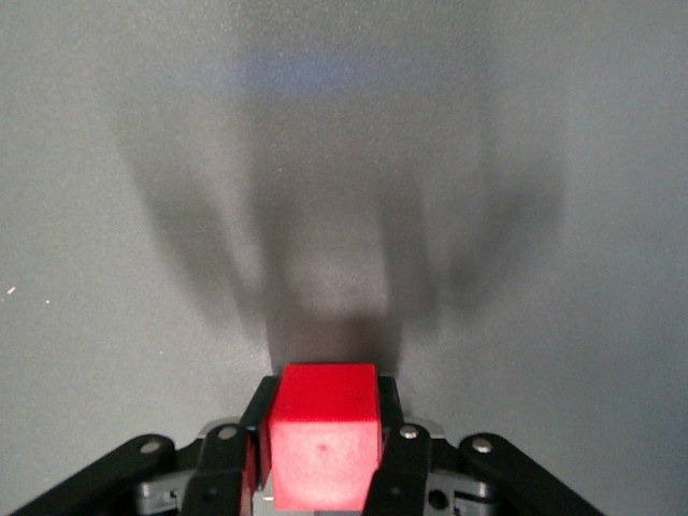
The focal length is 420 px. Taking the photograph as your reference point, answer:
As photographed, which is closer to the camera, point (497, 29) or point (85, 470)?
point (85, 470)

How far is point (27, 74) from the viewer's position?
12.2cm

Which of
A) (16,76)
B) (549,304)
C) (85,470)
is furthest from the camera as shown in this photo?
(549,304)

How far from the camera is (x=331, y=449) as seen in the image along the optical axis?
0.123 meters

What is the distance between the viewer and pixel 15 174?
0.132 meters

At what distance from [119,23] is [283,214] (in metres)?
0.072

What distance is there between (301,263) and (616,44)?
120mm

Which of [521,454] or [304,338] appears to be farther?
[304,338]

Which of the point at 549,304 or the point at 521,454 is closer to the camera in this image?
the point at 521,454

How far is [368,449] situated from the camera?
0.402ft

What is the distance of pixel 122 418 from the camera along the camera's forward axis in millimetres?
165

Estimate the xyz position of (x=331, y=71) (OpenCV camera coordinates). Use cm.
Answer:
(-0.5, -5.7, 12.5)

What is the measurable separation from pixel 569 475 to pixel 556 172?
134mm

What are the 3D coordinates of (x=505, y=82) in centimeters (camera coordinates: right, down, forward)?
(4.9, -5.5, 12.8)

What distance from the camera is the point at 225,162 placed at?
0.134 meters

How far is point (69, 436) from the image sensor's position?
16.7cm

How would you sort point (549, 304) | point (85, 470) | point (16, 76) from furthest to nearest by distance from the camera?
point (549, 304)
point (16, 76)
point (85, 470)

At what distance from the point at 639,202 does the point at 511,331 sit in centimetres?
6.2

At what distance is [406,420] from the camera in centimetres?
12.9

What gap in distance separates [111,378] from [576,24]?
0.200 meters

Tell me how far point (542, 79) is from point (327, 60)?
6.6cm

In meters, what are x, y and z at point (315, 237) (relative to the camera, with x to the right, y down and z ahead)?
(-0.011, -0.008, 0.143)

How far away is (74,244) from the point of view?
0.461 ft
